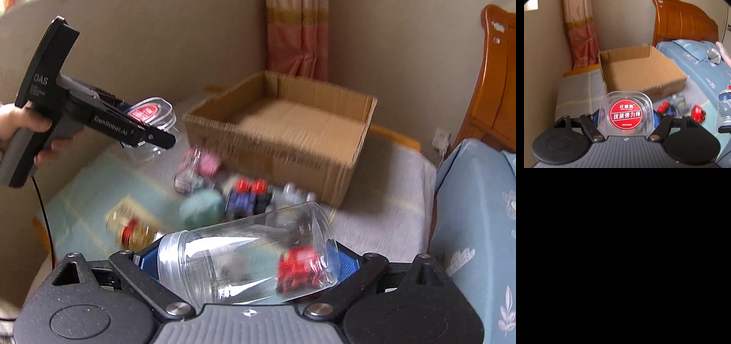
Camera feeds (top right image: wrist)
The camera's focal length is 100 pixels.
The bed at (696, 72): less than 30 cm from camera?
No.
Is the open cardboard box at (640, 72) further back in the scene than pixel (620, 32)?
No.
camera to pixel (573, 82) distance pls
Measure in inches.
13.7 in.
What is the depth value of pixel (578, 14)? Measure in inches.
18.8 in.
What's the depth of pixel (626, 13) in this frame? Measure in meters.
0.855 m.
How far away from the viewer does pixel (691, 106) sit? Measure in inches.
10.9 in.
